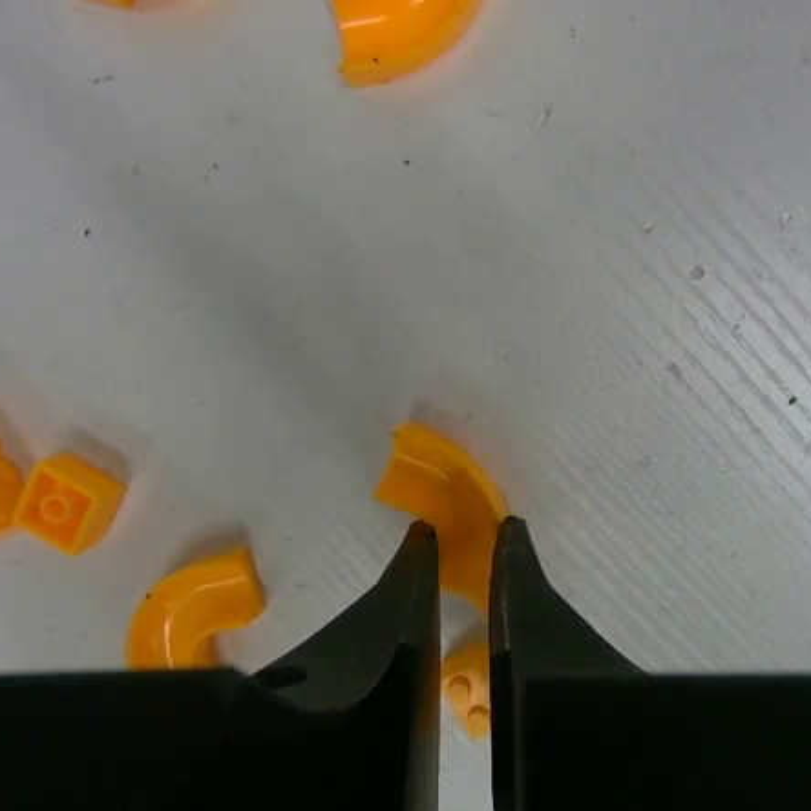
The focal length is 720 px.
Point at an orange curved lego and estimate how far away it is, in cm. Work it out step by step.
Location: (207, 598)
Edge pixels: (129, 639), (262, 595)
Span in pixels = sqrt((262 - 129)^2 + (639 - 595)^2) = 140 px
Real span ≈ 3.2 cm
Depth = focal length * real span / span in pixels = 720 * 3.2 / 140 = 16.5 cm
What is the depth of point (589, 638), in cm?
8.7
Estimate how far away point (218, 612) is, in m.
0.161
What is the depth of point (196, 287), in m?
0.154
